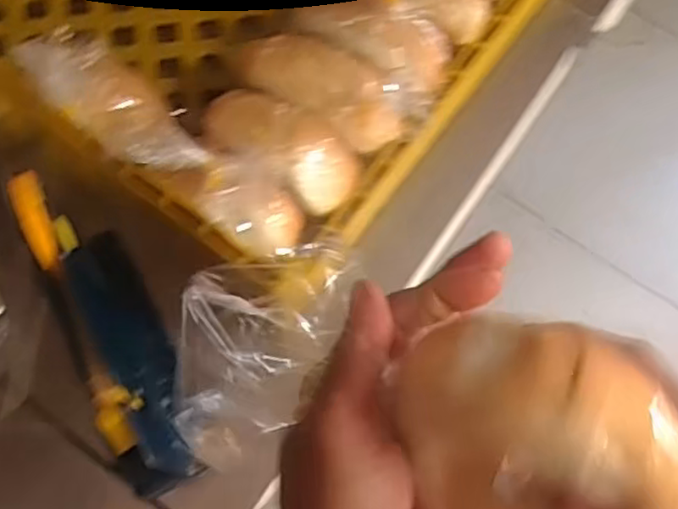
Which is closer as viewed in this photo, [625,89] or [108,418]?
[108,418]

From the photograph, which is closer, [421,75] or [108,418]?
[108,418]

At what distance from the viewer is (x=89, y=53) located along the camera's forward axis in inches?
19.63

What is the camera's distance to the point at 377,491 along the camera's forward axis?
23.0 centimetres

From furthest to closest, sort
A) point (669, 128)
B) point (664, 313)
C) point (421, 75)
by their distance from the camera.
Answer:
point (669, 128) → point (664, 313) → point (421, 75)

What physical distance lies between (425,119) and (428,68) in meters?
0.042

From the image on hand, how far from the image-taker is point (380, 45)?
0.542 metres

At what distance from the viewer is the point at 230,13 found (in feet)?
2.178

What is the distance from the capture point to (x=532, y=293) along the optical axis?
4.899 ft

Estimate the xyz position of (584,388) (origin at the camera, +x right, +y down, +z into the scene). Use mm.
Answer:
(75, 41, 205)

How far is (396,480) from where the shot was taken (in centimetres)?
23.6

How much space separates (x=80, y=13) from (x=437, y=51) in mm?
358

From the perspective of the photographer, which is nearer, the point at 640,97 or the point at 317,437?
the point at 317,437

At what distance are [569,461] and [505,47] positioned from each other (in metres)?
0.500

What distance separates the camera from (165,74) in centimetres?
63.6

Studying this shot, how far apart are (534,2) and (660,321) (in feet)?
3.234

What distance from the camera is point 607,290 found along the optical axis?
145.4 centimetres

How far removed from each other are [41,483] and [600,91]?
1474 mm

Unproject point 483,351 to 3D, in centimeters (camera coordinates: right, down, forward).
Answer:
(4.7, 3.2, 22.0)

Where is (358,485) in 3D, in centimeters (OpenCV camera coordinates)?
(0.6, 7.8, 22.7)

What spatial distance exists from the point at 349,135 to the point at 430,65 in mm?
93

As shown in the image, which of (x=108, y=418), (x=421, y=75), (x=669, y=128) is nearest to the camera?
(x=108, y=418)

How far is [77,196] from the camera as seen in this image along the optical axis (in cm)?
59.7
